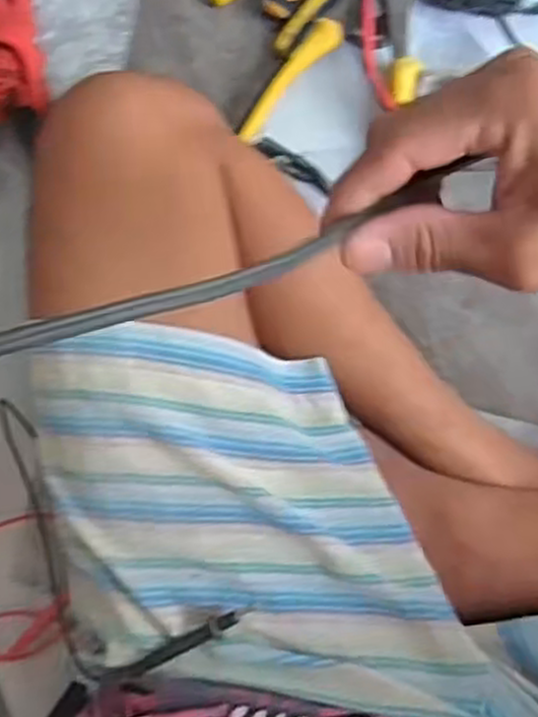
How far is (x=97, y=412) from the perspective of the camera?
43.2 centimetres

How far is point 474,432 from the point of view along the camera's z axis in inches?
20.47

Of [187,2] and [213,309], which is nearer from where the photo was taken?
[213,309]

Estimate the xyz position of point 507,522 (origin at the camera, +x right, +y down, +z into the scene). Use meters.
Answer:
(0.139, 0.092, 0.488)

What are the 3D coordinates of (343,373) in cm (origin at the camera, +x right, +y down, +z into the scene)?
(4.5, 0.7, 49.3)

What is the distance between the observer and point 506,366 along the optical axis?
578 mm

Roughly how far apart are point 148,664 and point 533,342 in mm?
336

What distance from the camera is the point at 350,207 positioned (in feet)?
0.851

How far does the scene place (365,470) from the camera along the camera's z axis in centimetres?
47.3

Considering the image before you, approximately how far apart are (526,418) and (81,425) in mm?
323

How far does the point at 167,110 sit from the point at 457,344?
27.2cm

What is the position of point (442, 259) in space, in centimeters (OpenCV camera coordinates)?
(5.6, -3.3, 25.5)

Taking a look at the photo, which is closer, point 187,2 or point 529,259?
point 529,259

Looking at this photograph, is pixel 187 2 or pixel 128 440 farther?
pixel 187 2

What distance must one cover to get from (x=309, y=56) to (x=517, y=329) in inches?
9.69

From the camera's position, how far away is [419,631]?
438 mm

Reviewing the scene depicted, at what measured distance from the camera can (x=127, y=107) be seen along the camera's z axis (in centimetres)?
42.6

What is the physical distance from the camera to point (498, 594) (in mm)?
477

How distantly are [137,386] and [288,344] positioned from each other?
10.4 cm

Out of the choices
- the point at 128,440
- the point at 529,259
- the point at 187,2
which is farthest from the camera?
the point at 187,2

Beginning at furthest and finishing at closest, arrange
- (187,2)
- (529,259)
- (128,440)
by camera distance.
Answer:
(187,2) > (128,440) > (529,259)

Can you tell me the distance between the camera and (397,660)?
0.430 m
